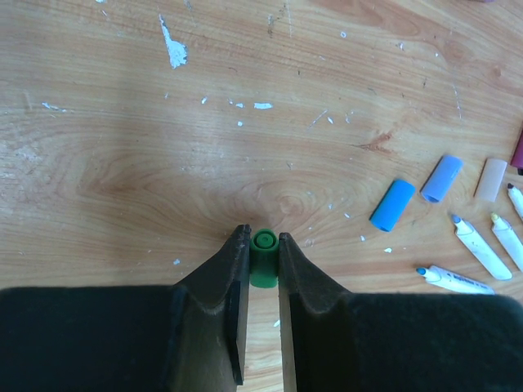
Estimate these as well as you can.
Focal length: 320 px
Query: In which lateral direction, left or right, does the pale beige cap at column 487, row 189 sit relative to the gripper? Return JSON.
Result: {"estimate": "right"}
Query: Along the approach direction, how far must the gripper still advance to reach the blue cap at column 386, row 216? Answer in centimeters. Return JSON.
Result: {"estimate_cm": 3.0}
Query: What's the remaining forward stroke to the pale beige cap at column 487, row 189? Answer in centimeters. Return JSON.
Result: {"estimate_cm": 7.3}
